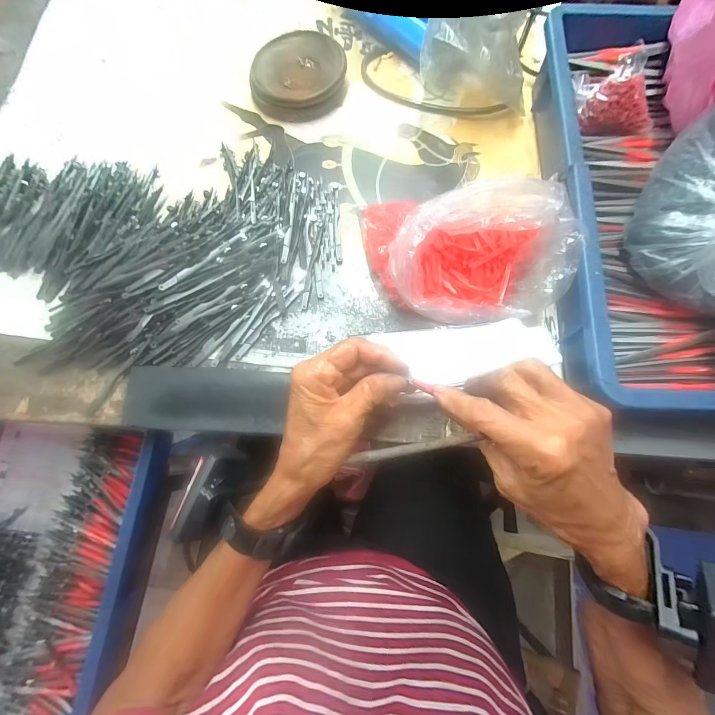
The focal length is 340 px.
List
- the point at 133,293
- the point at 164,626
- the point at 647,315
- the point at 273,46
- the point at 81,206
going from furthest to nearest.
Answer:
the point at 273,46, the point at 81,206, the point at 133,293, the point at 647,315, the point at 164,626

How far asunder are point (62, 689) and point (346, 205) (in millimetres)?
635

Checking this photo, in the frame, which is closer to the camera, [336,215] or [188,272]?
[188,272]

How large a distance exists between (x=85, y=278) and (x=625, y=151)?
1.856ft

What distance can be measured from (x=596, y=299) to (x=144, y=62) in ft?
2.044

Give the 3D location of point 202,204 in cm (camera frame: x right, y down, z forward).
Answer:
(-17.6, -17.4, 39.0)

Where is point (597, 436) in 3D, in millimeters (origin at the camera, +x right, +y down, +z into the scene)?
(131, 43, 188)

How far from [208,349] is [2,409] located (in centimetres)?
20.4

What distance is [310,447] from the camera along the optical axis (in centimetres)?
21.5

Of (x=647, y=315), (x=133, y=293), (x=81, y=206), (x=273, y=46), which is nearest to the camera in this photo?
(x=647, y=315)

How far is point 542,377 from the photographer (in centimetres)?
20.5

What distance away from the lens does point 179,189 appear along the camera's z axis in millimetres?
398

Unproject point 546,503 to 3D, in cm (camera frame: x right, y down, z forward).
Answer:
(10.4, 8.0, 18.9)

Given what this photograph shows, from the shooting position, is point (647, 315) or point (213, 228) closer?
point (647, 315)

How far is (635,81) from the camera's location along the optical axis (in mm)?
318

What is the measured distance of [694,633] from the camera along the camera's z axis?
0.178 m

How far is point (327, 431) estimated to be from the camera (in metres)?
0.215

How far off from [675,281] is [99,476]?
649 millimetres

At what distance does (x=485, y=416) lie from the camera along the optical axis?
19.4 centimetres

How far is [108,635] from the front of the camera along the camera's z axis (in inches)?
14.50

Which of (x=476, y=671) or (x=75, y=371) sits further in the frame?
(x=75, y=371)

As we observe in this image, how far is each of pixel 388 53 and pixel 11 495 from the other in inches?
30.46

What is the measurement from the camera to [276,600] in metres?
0.287
